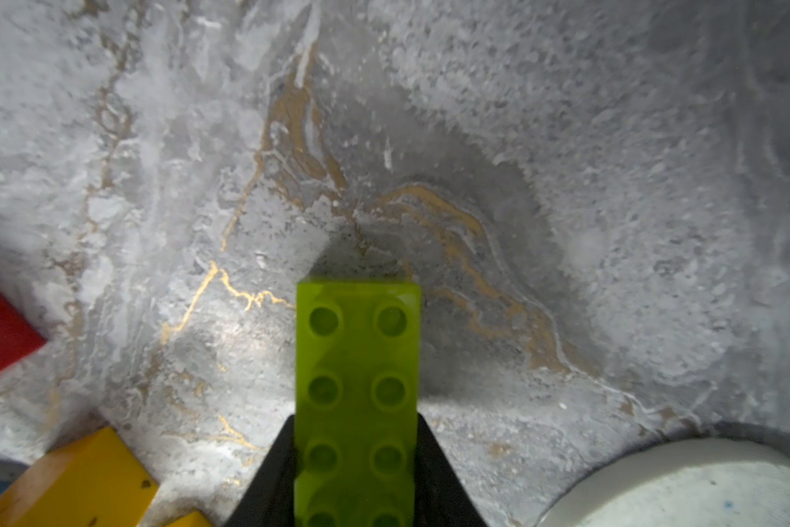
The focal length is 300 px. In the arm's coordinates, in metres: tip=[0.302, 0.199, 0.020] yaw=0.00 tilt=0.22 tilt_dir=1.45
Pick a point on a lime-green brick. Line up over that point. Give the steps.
Lime-green brick: pixel (357, 352)
Spot straight below the gripper: (358, 434)
Gap right in the image ≈ 0.000 m
Gap up in the image ≈ 0.034 m
Image right, in the arm's axes = (cos(yaw), sin(yaw)) = (cos(0.00), sin(0.00)) = (1.000, 0.000)
Image up, in the arm's axes = (-sin(yaw), cos(yaw)) = (0.000, 1.000)
Move = gap right × image right + gap up × image up = 0.000 × (1.000, 0.000) + 0.034 × (0.000, 1.000) = (0.000, 0.034) m
Target = tip + move = (0.302, 0.199) + (0.000, 0.034) = (0.302, 0.233) m
Distance to move = √(0.000² + 0.034²) = 0.034 m
Already lined up (within 0.02 m)? 0.034 ≥ 0.02, so no
